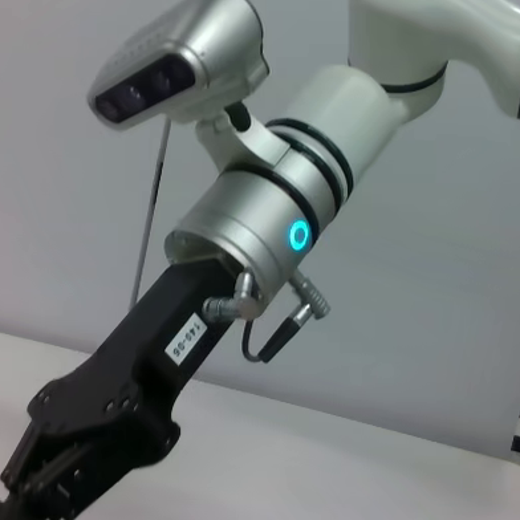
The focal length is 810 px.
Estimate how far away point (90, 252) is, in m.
0.798
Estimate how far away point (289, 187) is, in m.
0.427
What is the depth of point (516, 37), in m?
0.429
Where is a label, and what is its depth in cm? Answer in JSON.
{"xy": [182, 344], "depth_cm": 39.0}
